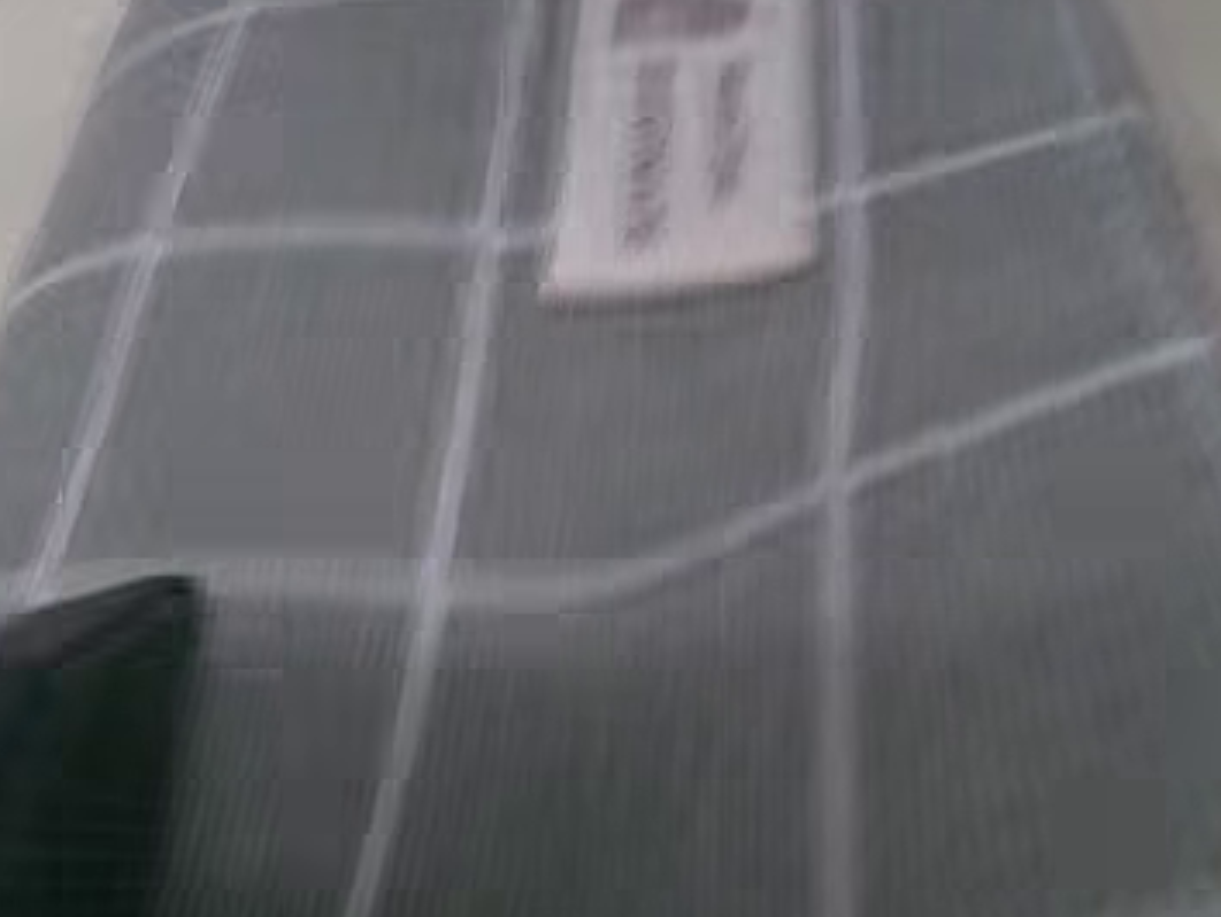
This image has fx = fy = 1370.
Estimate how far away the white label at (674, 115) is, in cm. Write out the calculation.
Actual size ≈ 2.2 cm
Edge pixels: (570, 115), (805, 115)
Apparent size = 805 - 570 = 235 px
Depth = focal length × actual size / apparent size = 1370 × 2.2 / 235 = 12.8 cm
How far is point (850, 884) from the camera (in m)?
0.079
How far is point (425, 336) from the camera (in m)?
0.120
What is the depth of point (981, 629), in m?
0.087
